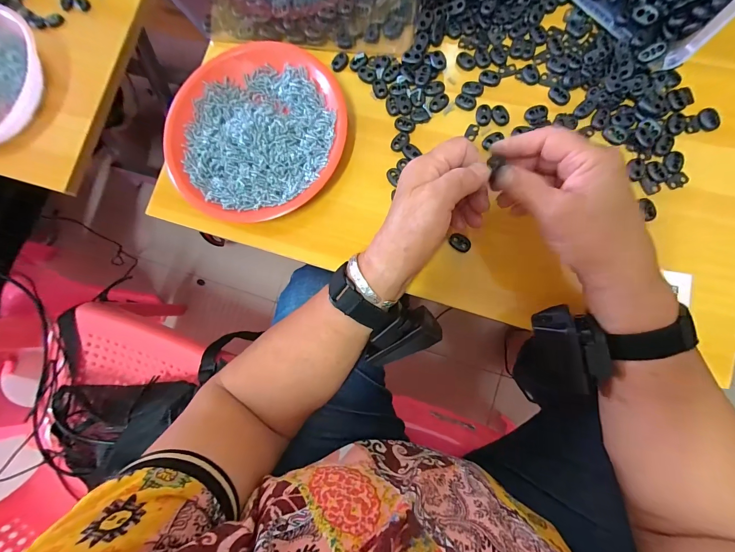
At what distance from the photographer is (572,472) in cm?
31.2

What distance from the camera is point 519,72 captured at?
12.77 inches

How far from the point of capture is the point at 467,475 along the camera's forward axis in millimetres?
255

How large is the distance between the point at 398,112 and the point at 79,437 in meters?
0.729

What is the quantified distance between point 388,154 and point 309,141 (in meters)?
0.084

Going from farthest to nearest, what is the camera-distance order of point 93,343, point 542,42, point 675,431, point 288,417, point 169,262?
1. point 169,262
2. point 93,343
3. point 542,42
4. point 288,417
5. point 675,431

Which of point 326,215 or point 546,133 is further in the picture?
point 326,215

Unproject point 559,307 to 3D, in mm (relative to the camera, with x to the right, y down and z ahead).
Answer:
(150, 25, 247)

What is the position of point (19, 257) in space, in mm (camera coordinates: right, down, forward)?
(-684, -36, 620)

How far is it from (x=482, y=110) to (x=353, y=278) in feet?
0.734

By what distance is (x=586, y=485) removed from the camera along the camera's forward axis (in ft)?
0.979

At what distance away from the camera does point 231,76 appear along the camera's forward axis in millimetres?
352

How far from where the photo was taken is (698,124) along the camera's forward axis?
29.8 centimetres

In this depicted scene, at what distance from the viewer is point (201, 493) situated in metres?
0.196

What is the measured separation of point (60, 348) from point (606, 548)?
2.589 feet

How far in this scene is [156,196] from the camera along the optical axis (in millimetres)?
363

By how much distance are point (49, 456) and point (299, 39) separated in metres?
0.744

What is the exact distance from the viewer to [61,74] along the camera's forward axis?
15.76 inches

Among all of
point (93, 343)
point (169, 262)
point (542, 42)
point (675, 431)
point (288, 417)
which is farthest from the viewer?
point (169, 262)

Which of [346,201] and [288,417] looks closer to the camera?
[288,417]

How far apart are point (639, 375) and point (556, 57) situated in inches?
12.08

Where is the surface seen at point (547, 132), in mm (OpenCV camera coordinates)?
(128, -102, 224)

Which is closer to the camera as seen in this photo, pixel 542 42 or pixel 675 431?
pixel 675 431
